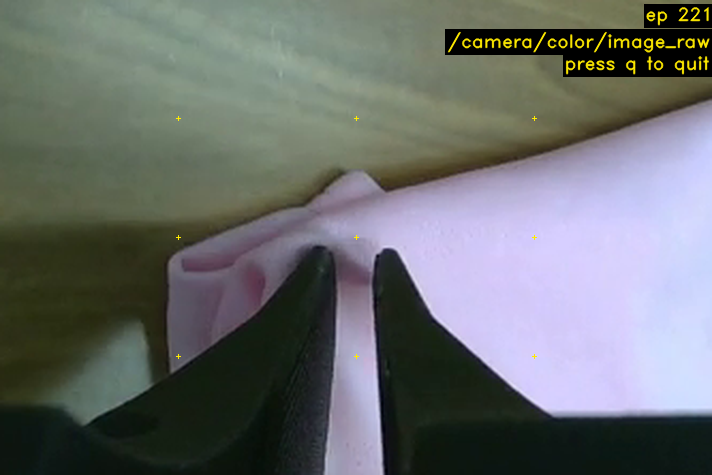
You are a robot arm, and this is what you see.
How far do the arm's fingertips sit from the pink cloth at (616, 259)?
about 9.9 cm
